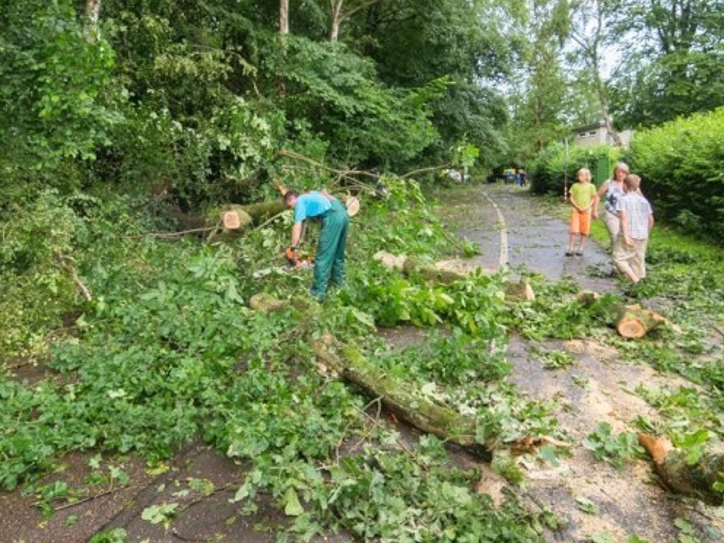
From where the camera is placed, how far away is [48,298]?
508 centimetres

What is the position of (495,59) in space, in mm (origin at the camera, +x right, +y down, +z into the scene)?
(5517, -8889, 20756)

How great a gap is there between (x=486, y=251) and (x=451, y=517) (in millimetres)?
8628

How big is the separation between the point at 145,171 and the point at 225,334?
16.9 feet

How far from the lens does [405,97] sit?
15.9 meters

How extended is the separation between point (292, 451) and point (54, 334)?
10.5ft

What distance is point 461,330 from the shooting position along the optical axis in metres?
5.57

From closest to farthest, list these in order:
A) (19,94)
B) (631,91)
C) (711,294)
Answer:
(19,94) < (711,294) < (631,91)

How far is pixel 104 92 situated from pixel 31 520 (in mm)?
5859

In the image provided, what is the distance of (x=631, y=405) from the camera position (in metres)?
4.64

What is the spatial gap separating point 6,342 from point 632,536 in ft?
16.6

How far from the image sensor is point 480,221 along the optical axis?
55.1 feet

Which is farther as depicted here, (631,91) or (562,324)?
(631,91)

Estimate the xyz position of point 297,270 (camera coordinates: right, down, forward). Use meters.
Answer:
(-0.84, -0.04, 6.52)

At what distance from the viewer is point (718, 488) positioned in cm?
272

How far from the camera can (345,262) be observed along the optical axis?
6907 mm

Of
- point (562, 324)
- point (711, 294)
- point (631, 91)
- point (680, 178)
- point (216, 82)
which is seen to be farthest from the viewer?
point (631, 91)

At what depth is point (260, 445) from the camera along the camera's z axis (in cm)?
326

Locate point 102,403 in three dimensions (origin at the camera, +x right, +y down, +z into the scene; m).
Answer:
(-1.92, 0.96, 3.79)

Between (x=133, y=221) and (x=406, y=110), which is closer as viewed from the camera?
(x=133, y=221)

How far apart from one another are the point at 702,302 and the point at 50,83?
28.9ft

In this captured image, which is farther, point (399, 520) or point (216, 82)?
point (216, 82)

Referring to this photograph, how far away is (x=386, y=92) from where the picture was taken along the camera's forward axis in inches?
575
